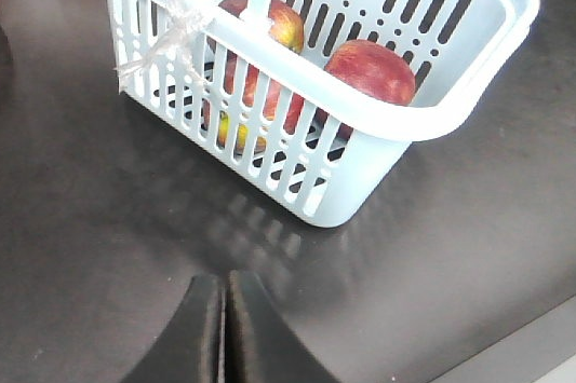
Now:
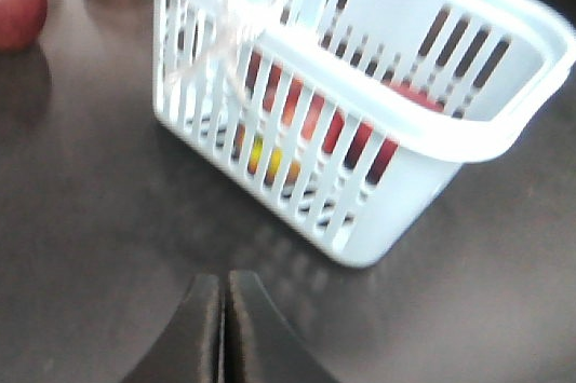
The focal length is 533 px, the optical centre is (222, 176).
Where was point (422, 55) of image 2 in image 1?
[386, 9]
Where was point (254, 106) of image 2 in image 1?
[215, 87]
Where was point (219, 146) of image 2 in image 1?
[188, 117]
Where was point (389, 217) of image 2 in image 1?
[354, 185]
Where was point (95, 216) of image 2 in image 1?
[70, 201]
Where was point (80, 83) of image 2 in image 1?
[43, 59]
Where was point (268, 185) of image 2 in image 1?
[238, 155]
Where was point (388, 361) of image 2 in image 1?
[359, 318]
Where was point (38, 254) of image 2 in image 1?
[17, 246]
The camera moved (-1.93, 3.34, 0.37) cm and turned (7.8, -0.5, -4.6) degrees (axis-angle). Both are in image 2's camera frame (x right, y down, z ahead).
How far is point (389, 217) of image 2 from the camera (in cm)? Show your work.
Same point in image 1: (354, 185)
Lens distortion: small
Without the rotation = (354, 185) rotated by (-7.8, 0.5, 4.6) degrees = (357, 269)
Disparity in y = 269 - 217 = 52 px
Pixels from centre = 269 - 176 = 93 px
Depth = (focal length * move down - pixels from centre * move ahead) / disparity = (533 * 3.34 - 93 * 0.37) / 52 = (1780.22 - 34.41) / 52 = 1745.81 / 52 = 33.6 cm
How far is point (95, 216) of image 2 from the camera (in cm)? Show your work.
Same point in image 1: (70, 201)
Lens distortion: small
Without the rotation = (70, 201) rotated by (-7.8, 0.5, 4.6) degrees = (68, 262)
Disparity in y = 262 - 216 = 46 px
Pixels from centre = 262 - 176 = 86 px
Depth = (focal length * move down - pixels from centre * move ahead) / disparity = (533 * 3.34 - 86 * 0.37) / 46 = (1780.22 - 31.82) / 46 = 1748.4 / 46 = 38.0 cm
